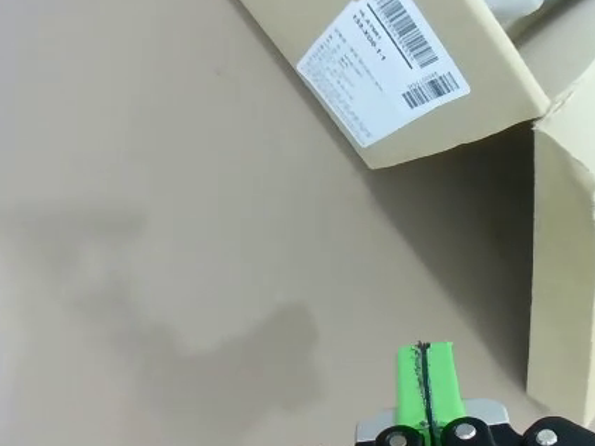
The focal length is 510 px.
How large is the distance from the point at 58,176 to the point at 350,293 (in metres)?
0.149

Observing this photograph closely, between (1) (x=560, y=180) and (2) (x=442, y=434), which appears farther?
(1) (x=560, y=180)

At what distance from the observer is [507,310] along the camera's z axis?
0.947 ft

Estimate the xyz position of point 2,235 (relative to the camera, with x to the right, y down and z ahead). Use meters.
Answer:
(-0.126, 0.003, 0.192)

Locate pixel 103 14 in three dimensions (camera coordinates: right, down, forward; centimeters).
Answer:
(-9.2, -9.7, 21.4)

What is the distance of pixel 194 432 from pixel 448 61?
0.187 m

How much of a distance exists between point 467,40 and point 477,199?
150 mm

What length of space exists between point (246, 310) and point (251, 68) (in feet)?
0.376

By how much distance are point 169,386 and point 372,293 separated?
0.360ft

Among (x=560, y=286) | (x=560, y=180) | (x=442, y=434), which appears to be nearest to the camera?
(x=442, y=434)

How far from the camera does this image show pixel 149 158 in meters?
0.218

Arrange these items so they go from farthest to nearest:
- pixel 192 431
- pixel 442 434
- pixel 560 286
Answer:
pixel 192 431 → pixel 560 286 → pixel 442 434

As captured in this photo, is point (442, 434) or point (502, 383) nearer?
point (442, 434)

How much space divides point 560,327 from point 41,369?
23.0cm

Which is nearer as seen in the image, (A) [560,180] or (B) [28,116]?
(A) [560,180]

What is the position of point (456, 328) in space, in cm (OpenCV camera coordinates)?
(8.9, 5.9, 27.3)

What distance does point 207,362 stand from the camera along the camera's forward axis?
0.724 ft

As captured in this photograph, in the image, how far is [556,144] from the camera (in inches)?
5.79

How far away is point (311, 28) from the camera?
21.1 centimetres

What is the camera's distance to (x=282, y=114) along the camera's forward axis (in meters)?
0.243

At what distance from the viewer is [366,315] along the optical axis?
0.827ft

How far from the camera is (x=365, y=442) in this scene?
10.8 cm

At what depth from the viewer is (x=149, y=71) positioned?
22.1 centimetres
